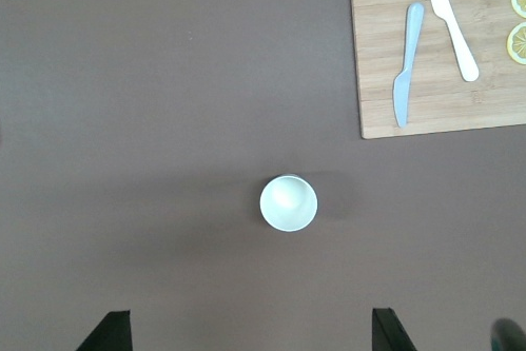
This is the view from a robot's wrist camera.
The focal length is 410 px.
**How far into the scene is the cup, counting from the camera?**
Approx. 23.7 inches.

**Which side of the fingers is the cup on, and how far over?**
1.2 inches to the right.

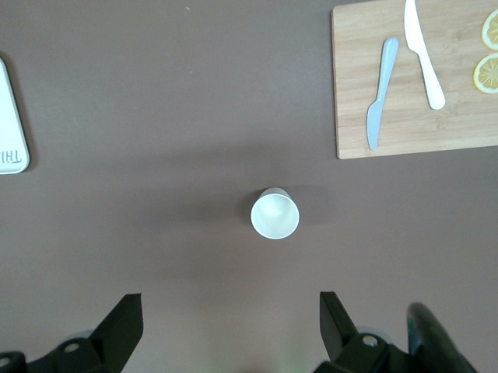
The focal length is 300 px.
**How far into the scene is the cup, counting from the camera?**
Approx. 21.2 inches.

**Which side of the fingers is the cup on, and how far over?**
2.2 inches to the right.

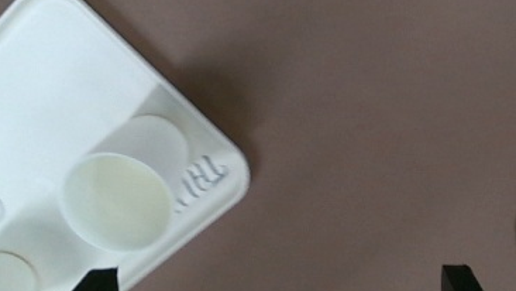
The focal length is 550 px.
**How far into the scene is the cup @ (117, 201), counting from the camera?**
Approx. 14.9 inches.

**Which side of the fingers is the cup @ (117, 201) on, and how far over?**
4.9 inches to the left.

